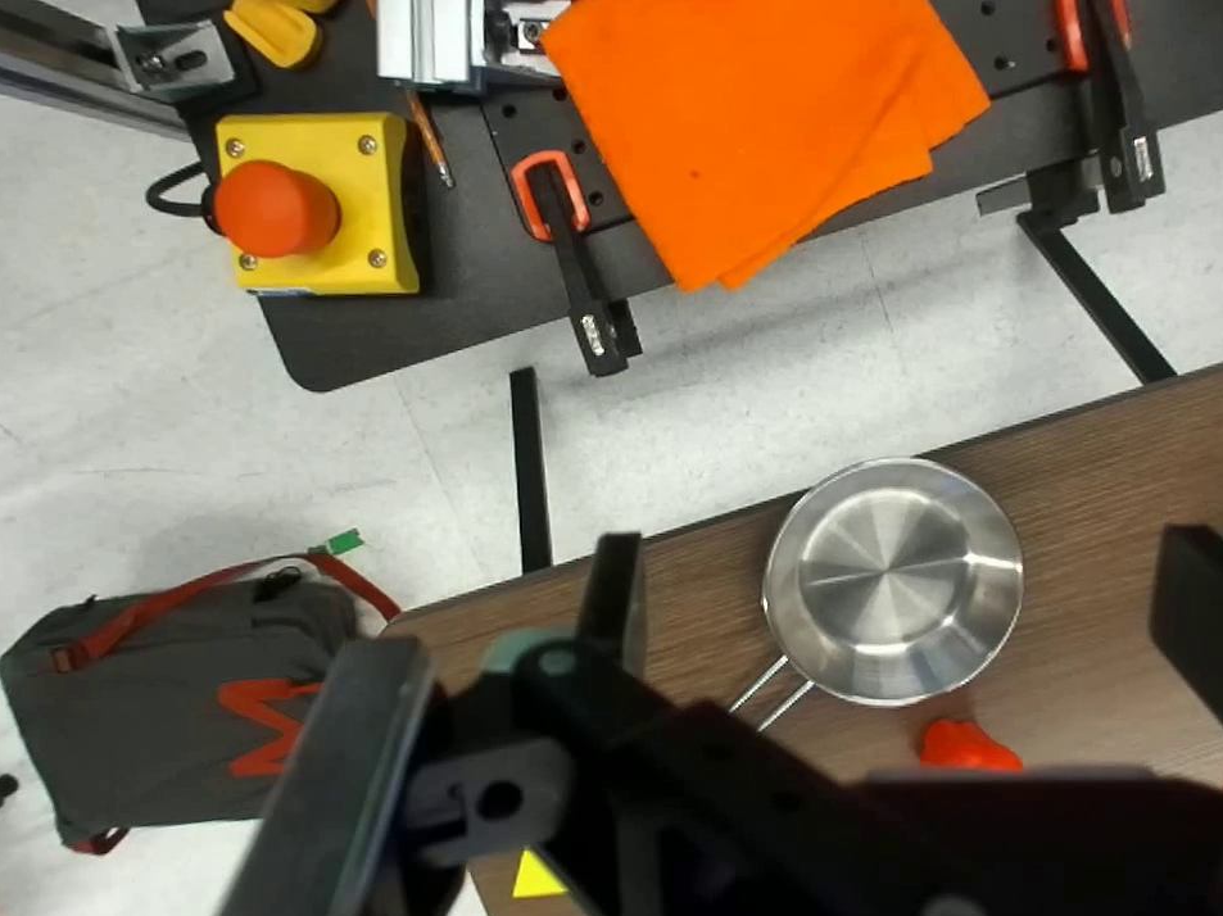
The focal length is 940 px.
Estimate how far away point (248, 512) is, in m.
1.187
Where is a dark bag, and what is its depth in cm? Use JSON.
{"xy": [159, 693], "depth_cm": 105.2}
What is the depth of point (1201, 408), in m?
0.498
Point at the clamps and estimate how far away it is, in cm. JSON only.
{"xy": [571, 263], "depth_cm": 46.8}
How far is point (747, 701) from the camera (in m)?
0.532
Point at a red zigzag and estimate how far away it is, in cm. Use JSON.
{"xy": [259, 698], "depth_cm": 106.9}
